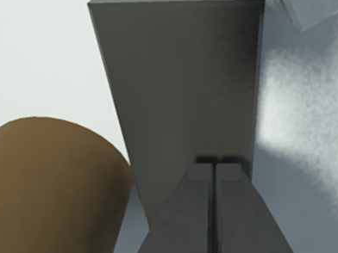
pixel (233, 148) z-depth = 10.1 centimeters.
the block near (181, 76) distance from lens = 8.7 centimeters.
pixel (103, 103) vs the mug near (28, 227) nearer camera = The mug near (28, 227).
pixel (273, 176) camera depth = 14.1 centimeters.
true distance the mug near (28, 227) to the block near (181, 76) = 6.5 centimeters.
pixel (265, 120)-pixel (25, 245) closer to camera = Pixel (25, 245).
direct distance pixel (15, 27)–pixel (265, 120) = 9.9 centimeters.
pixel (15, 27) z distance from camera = 11.2 centimeters.
